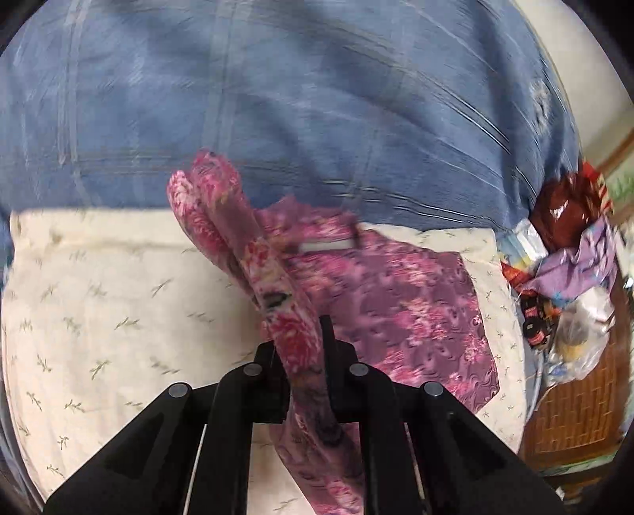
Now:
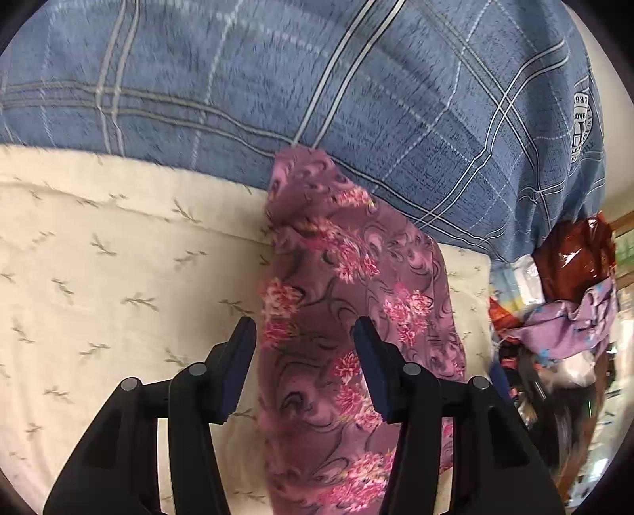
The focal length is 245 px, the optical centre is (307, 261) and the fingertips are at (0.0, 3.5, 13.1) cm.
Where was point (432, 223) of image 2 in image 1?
[440, 215]
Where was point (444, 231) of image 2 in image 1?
[451, 219]
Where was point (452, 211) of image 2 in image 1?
[453, 203]
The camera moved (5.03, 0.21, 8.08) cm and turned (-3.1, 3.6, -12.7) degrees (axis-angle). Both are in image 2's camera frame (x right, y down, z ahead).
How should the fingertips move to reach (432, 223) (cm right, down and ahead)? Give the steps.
Match in image 1: (440, 215)
Lens distortion: too large to triangulate
Depth by eye ≈ 24.2 cm
Right of the camera ≈ 13.8 cm
Down from the camera ≈ -4.2 cm
From the fingertips = (right, down, depth) - fingertips = (13.8, -4.2, 24.2) - (0.0, 3.5, 13.1) = (13.8, -7.7, 11.1) cm
Between the fingers? no
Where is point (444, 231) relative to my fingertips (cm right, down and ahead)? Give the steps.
Match in image 1: (451, 219)
Lens distortion: too large to triangulate
Depth by eye ≈ 25.7 cm
Right of the camera ≈ 16.4 cm
Down from the camera ≈ -3.6 cm
From the fingertips = (right, down, depth) - fingertips = (16.4, -3.6, 25.7) - (0.0, 3.5, 13.1) = (16.4, -7.1, 12.6) cm
Between the fingers? no
